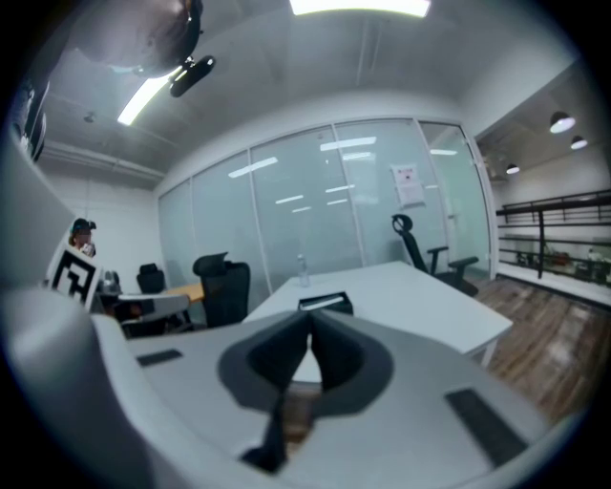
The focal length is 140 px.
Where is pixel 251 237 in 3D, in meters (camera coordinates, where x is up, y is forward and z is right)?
(0.059, 1.650, -0.680)

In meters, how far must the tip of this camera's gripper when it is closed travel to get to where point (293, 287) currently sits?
0.96

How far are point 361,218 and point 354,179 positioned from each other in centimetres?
43.1

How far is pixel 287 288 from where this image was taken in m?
1.02

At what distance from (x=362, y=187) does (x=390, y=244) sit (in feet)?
2.23

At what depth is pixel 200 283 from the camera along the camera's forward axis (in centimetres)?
183.8

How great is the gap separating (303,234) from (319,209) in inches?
12.54

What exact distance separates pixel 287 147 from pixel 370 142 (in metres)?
0.97

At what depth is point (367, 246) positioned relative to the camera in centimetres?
143.8

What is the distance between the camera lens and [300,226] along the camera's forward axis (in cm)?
154.5

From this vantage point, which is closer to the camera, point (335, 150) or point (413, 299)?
point (413, 299)

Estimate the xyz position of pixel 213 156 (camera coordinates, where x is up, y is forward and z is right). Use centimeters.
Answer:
(130.1, 174.1, -143.1)

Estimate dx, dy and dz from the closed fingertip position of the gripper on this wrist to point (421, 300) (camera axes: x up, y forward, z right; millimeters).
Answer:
(-189, 376, 479)

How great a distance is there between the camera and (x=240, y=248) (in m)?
1.69

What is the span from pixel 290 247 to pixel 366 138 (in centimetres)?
154.3

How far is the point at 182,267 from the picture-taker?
6.283 feet

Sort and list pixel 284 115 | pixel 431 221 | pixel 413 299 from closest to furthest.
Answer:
pixel 413 299 < pixel 431 221 < pixel 284 115

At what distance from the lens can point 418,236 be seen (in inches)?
52.73

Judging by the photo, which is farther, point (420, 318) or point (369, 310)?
point (369, 310)

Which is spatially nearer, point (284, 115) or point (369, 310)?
point (369, 310)

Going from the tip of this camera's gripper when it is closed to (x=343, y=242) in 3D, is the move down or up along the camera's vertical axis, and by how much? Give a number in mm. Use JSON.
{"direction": "up", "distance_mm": 55}

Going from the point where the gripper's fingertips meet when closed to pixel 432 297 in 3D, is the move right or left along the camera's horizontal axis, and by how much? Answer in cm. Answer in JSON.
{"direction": "right", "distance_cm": 52.9}

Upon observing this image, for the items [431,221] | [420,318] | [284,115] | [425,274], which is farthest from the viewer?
[284,115]

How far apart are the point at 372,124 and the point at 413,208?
1.11 m

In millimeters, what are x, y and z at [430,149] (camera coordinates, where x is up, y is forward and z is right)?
(1128, 1242, 1478)

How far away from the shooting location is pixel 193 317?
6.115ft

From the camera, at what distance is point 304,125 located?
1499 mm
